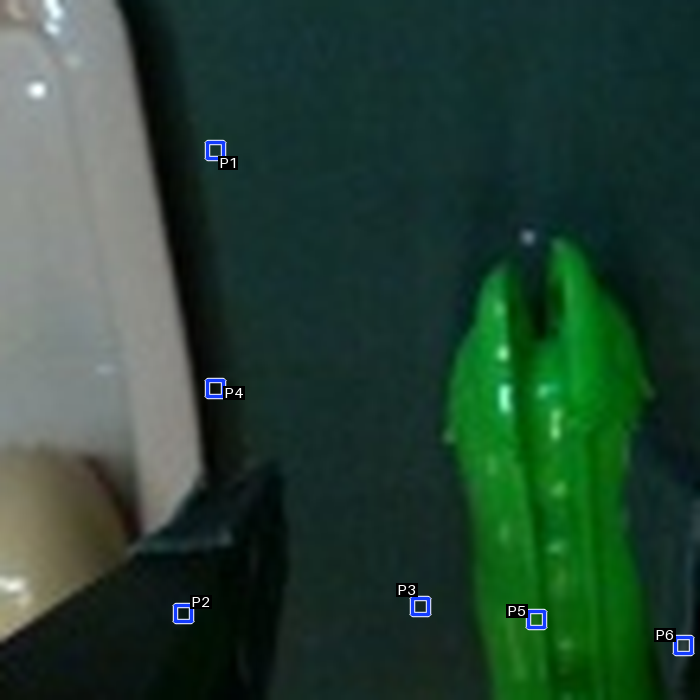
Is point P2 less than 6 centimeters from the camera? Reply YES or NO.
NO.
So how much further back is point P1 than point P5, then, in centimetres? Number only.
3.7
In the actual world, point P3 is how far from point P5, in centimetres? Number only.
4.8
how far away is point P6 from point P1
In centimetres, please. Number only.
11.2
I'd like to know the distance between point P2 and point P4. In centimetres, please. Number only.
10.3
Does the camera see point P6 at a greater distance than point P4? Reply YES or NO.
NO.
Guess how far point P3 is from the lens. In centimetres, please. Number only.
20.3
